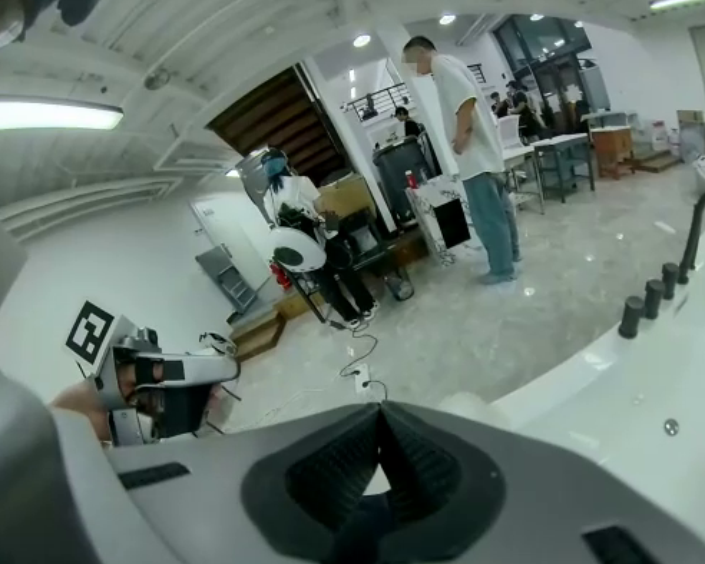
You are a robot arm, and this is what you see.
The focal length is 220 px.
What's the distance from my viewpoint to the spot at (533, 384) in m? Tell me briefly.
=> Close to 0.32 m.
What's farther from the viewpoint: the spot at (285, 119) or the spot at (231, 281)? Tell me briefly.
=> I'd go with the spot at (231, 281).
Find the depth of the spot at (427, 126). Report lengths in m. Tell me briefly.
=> Roughly 2.01 m.
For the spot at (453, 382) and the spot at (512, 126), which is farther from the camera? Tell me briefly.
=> My answer is the spot at (512, 126).
